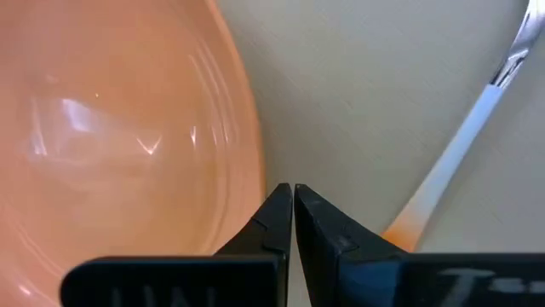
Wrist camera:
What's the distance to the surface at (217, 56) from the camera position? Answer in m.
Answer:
Roughly 0.128 meters
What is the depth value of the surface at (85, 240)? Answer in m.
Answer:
Roughly 0.147 meters
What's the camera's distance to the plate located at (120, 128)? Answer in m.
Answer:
Roughly 0.140 meters
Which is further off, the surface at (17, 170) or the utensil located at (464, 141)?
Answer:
The surface at (17, 170)
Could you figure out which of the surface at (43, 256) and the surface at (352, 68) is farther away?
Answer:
The surface at (43, 256)
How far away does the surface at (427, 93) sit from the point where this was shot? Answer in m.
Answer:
Roughly 0.115 meters
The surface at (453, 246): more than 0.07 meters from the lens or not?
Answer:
Yes
